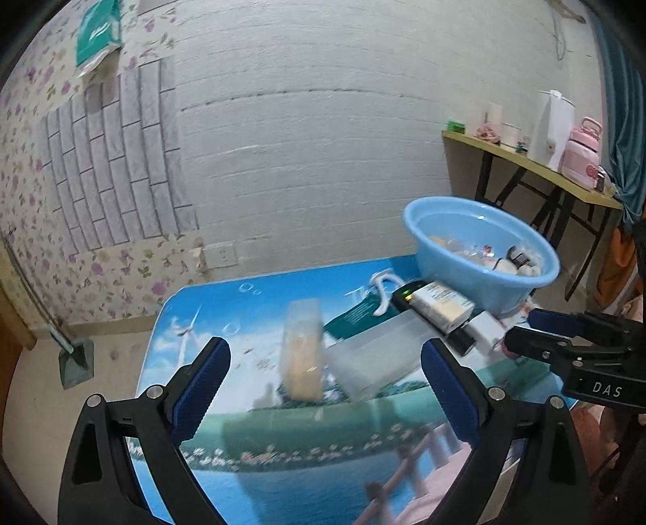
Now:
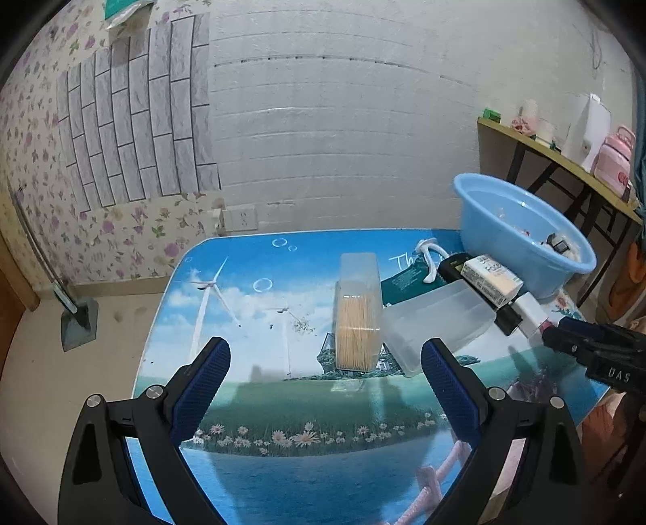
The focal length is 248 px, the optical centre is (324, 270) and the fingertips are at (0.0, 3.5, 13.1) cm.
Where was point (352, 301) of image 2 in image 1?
[300, 343]
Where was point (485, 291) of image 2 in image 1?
[432, 319]
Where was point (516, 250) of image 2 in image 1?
[467, 274]
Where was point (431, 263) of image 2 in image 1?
[384, 294]
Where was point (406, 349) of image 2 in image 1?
[349, 382]
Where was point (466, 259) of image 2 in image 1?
[417, 288]
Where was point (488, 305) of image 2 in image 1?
[436, 332]
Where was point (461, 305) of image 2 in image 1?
[407, 336]
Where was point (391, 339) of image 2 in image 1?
[337, 373]
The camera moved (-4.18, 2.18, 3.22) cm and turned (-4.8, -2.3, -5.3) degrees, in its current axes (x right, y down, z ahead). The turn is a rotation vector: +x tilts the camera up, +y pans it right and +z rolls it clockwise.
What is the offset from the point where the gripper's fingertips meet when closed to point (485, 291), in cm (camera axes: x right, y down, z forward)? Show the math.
Match in image 1: (432, 319)
Lens distortion: too large to triangulate
Estimated depth: about 21.8 cm
Right of the camera: about 16.8 cm
Down from the camera: about 2.2 cm
From the fingertips = (right, down, depth) - fingertips = (16.8, 2.2, 21.8) - (0.0, 3.5, 13.1) = (16.8, -1.3, 8.7) cm
Would closing now pinch that exact spot? no
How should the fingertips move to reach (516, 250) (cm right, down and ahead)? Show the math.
Match in image 1: (467, 274)
Lens distortion: too large to triangulate
Estimated depth: about 20.8 cm
Right of the camera: about 20.8 cm
Down from the camera: about -2.1 cm
From the fingertips = (right, down, depth) - fingertips = (20.8, -2.1, 20.8) - (0.0, 3.5, 13.1) = (20.8, -5.6, 7.7) cm
Would closing now pinch that exact spot? no
